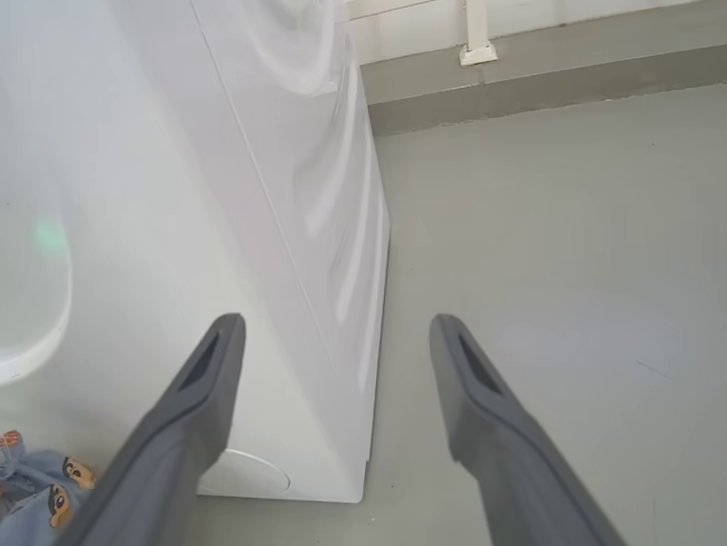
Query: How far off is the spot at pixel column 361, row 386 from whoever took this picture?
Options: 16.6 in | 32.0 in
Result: 16.6 in
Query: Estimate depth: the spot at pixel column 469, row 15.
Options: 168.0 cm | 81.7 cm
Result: 81.7 cm
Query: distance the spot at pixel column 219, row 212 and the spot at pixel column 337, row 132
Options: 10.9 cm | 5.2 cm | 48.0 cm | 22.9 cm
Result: 22.9 cm
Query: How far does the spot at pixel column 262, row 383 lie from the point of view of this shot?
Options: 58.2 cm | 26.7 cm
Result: 26.7 cm
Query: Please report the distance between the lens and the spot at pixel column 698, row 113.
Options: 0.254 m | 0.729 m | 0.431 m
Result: 0.729 m
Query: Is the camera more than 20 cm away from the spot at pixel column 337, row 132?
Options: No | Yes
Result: Yes
